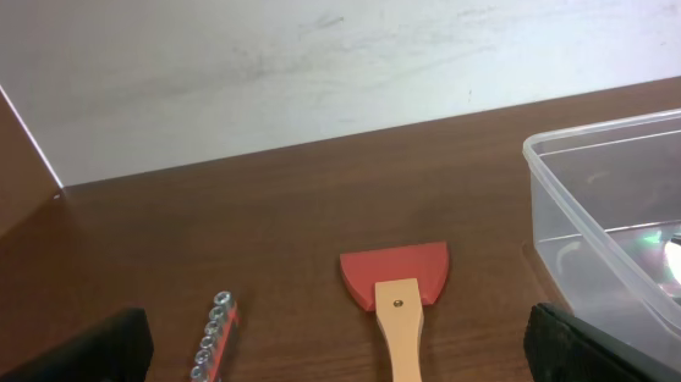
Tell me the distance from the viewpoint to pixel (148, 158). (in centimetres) 66.2 cm.
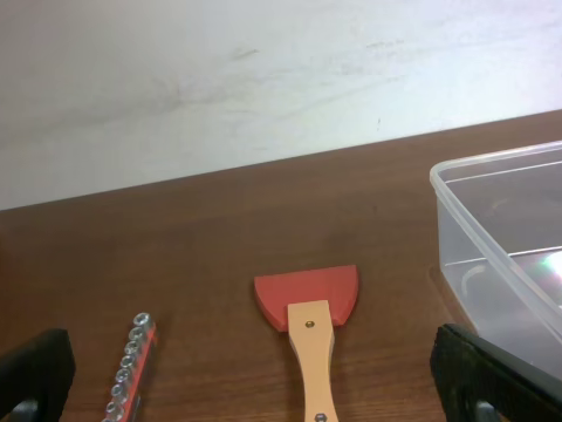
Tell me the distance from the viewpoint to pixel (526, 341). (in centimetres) 21.6 cm.
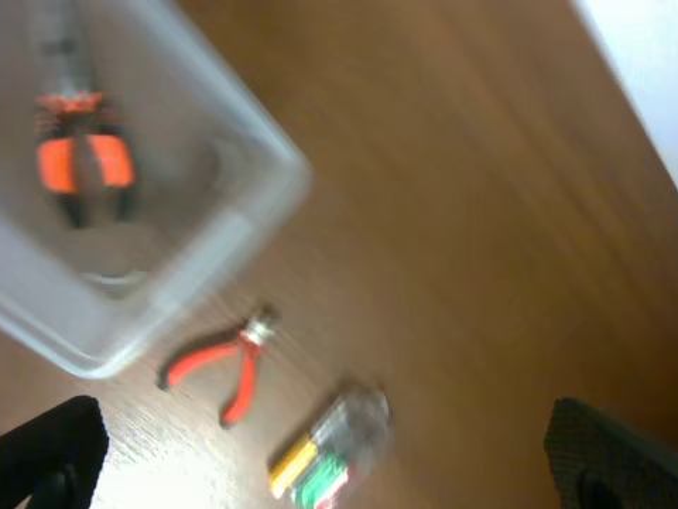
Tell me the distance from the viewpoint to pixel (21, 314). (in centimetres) 33.7 cm.
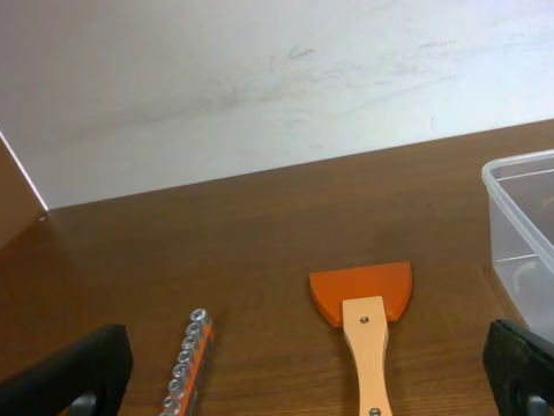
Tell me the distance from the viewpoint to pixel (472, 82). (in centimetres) 54.0 cm.
